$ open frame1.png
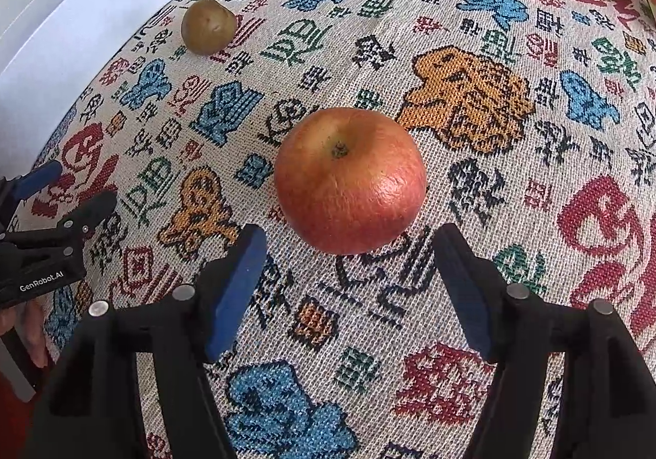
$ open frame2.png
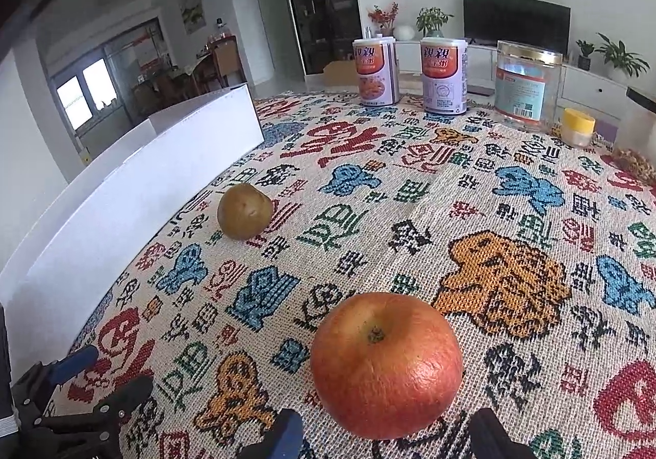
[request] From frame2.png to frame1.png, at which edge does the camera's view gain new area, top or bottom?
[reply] bottom
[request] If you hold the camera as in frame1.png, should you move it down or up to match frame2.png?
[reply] up
